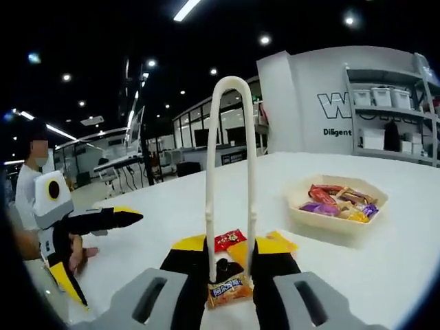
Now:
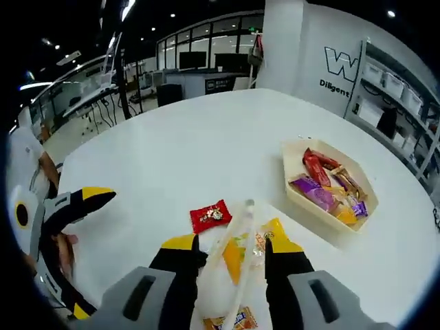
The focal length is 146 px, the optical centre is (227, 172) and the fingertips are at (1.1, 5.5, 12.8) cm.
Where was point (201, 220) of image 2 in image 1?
[218, 242]
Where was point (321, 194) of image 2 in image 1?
[324, 207]
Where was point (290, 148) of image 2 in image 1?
[295, 187]
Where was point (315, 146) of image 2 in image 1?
[320, 180]
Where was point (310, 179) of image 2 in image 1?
[315, 203]
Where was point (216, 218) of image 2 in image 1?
[232, 240]
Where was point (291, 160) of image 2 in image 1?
[297, 195]
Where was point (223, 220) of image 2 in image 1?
[238, 241]
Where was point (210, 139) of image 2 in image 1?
[227, 193]
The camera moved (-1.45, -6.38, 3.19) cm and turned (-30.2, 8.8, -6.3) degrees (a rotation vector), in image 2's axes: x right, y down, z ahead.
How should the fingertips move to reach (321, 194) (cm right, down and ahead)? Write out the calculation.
In image 1: (324, 207)
Lens distortion: too large to triangulate
Depth ≈ 16.2 cm
Right of the camera ≈ 12.3 cm
Down from the camera ≈ 3.0 cm
Offset = (right, down, depth) − fingertips = (12.3, 3.0, 16.2) − (1.1, 5.5, 12.8) = (11.2, -2.5, 3.4) cm
Between the fingers? no
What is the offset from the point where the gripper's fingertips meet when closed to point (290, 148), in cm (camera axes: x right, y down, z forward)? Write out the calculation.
In image 1: (295, 187)
Lens distortion: too large to triangulate
Depth ≈ 25.2 cm
Right of the camera ≈ 11.7 cm
Down from the camera ≈ -4.4 cm
Offset = (right, down, depth) − fingertips = (11.7, -4.4, 25.2) − (1.1, 5.5, 12.8) = (10.6, -9.9, 12.4) cm
Between the fingers? no
